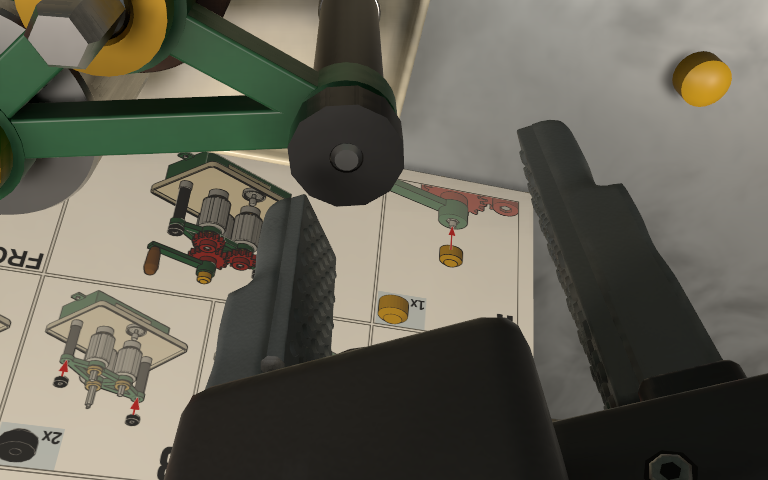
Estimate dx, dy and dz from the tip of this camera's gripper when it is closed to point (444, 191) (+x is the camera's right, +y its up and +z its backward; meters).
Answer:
(0.026, 0.018, -0.241)

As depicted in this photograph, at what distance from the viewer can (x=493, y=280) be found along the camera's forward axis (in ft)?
1.260

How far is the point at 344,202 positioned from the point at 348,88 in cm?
3.0

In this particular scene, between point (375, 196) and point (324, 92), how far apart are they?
0.030 metres

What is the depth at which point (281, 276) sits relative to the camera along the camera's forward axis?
0.441 ft

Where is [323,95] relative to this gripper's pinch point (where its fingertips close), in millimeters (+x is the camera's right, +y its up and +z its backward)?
(-23, 26, -15)

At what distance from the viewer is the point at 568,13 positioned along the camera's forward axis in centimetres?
35.4

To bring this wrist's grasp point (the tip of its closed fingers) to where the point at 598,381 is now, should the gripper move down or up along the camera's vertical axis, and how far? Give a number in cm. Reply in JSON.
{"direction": "down", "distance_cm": 3.1}

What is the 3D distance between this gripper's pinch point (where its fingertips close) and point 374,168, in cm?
2.4

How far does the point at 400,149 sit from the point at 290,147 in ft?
0.090

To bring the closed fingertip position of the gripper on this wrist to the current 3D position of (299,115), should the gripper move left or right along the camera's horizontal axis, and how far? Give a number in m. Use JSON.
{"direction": "left", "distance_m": 0.030}

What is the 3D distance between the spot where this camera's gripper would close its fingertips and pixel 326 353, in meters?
0.043

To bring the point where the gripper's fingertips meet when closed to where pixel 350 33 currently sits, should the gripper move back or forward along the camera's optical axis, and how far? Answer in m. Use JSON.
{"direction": "forward", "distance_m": 0.058}

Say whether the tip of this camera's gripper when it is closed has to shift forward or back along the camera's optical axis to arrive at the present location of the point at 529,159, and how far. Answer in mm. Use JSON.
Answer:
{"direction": "back", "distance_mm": 21}

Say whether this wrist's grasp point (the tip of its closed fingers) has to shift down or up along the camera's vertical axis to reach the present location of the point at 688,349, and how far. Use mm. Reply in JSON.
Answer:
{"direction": "down", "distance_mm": 24}

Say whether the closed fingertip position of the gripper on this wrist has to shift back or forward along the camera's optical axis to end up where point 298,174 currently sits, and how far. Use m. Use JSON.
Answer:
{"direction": "forward", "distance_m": 0.020}

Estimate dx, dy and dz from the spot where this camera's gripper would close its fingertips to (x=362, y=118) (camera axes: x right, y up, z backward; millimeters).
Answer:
(-14, 20, -11)

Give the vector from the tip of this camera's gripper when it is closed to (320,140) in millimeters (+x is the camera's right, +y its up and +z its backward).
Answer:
(-24, 15, -14)

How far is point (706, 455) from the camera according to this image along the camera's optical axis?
0.214 ft

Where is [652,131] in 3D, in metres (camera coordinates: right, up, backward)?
(0.153, 0.062, -0.396)
